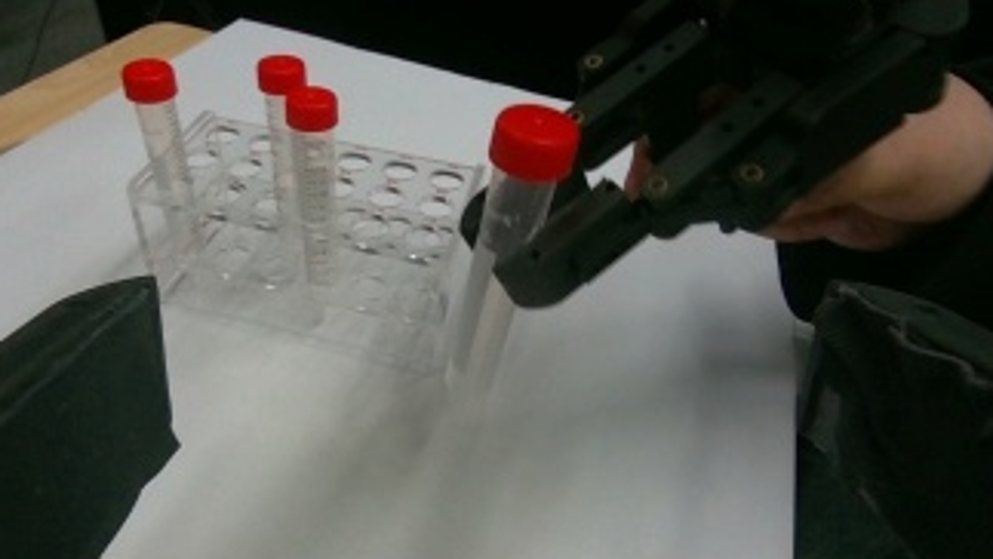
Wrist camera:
nearer the camera? the red screw cap at column 536, row 133 or the red-capped test tube at column 308, row 102
Answer: red screw cap
Measure the width of the red screw cap at column 536, row 133 from the image. In centimetres, please. Just the number.
Answer: 2
From the red-capped test tube at column 308, row 102, how far is the red screw cap at column 536, row 133? In centimetres, please. Just the number.
Answer: 13
